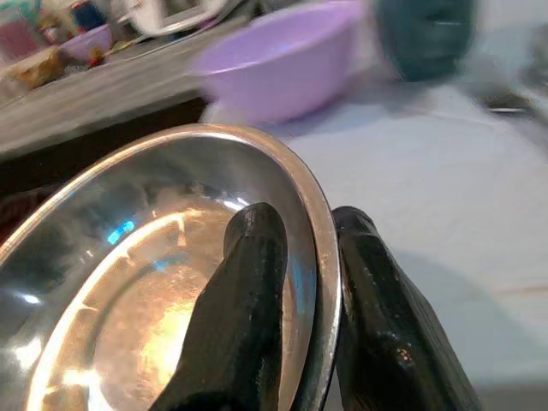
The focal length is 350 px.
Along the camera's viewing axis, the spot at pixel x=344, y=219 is 3.6 inches out.
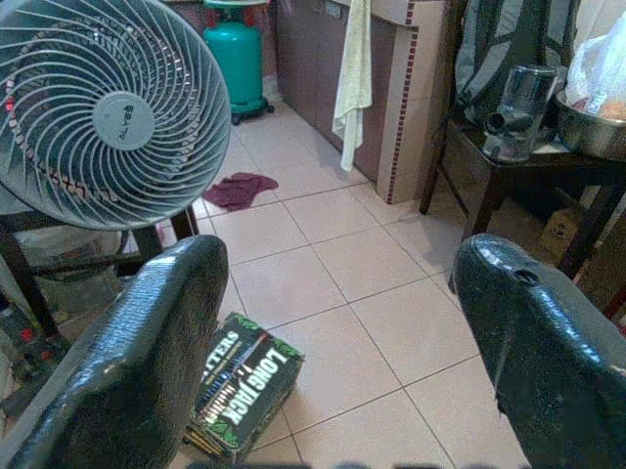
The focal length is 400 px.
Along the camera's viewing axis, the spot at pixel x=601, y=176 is 37.0 inches out.
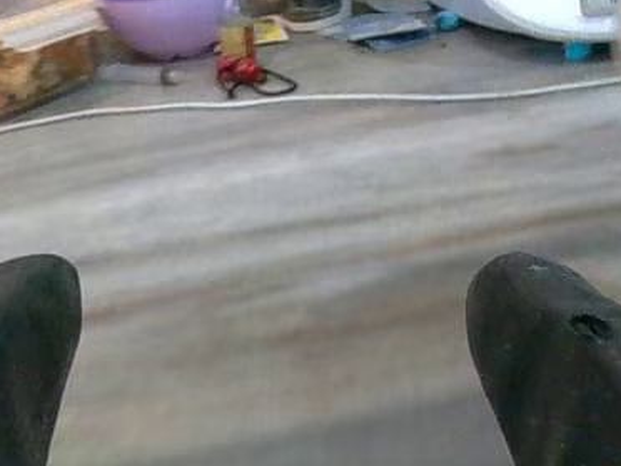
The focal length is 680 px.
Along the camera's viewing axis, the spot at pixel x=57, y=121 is 18.2 inches out.
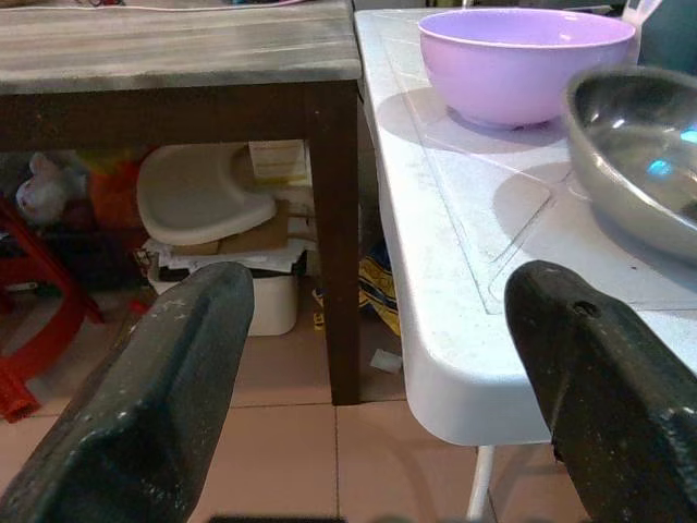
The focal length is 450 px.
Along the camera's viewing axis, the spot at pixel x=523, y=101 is 10.9 inches out.
